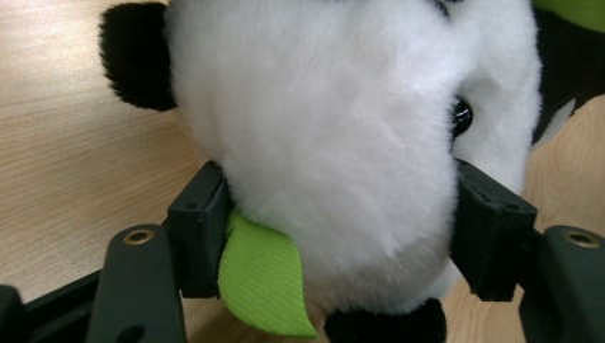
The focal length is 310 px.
1. How far is the surface at [348, 190] from where the picture was taken? In cm, please. Roughly is fine.
8 cm
2. What's the depth to the surface at [290, 160]? In cm, please. Roughly is fine.
9 cm
3. Kindly provide the distance between the surface at [348, 190] and the surface at [117, 226]. In cm, please. Roughly is fine.
9 cm
4. Along the viewing direction, how far away is the surface at [151, 126]? In cm, please. Roughly is fine.
15 cm
5. I'm trying to tell which is farther from the camera, the surface at [112, 105] or the surface at [117, 226].
the surface at [112, 105]
6. Find the distance between the surface at [310, 137] and the camera. In cm, please. Roughly is fine.
8 cm
